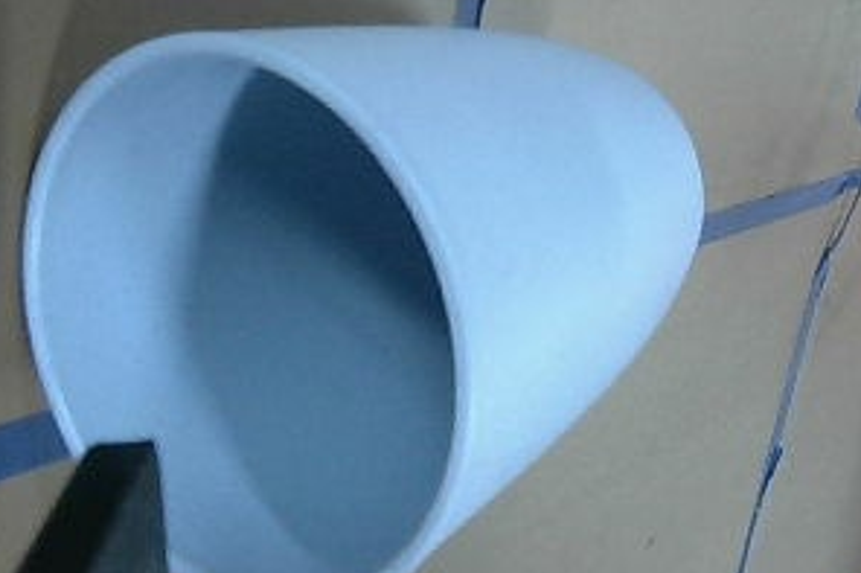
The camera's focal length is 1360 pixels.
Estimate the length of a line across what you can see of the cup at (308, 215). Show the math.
Actual span ≈ 7.6 cm
Edge pixels: (152, 44), (530, 459)
Apparent span = sqrt((530 - 152)^2 + (459 - 44)^2) = 561 px
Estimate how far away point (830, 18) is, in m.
0.429
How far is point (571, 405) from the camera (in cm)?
19.9
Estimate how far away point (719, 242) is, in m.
0.411
